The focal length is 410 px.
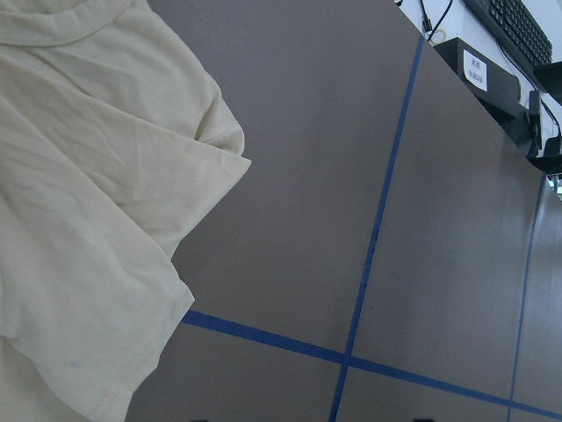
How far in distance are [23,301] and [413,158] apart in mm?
416

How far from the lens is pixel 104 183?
26.5cm

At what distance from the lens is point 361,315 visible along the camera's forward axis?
0.42 metres

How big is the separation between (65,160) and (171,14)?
0.14 metres

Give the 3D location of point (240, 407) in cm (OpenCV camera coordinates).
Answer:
(-3.3, 15.4, 32.4)

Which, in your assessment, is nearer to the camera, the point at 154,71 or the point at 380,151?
the point at 154,71

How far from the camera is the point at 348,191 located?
1.358ft

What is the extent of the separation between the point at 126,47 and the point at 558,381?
35.84 inches

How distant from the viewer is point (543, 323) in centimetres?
73.0

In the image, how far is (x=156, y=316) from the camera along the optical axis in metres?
0.26

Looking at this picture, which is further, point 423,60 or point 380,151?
point 423,60

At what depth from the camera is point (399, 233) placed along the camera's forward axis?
466 mm

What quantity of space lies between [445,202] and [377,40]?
22.3 centimetres

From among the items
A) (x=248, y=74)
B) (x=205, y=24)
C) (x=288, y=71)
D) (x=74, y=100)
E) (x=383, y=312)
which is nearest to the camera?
(x=74, y=100)

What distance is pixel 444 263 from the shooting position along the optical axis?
0.53 metres

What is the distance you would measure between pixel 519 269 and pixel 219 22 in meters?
0.61

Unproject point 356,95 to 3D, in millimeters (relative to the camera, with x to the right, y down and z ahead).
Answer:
(79, -123, 428)

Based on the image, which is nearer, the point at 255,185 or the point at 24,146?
the point at 24,146

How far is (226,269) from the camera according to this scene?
320mm

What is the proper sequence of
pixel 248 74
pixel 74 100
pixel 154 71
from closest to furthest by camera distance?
pixel 74 100
pixel 154 71
pixel 248 74

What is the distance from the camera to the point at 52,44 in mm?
248

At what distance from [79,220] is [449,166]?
46.1cm

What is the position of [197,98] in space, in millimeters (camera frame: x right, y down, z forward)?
(-64, -86, 308)
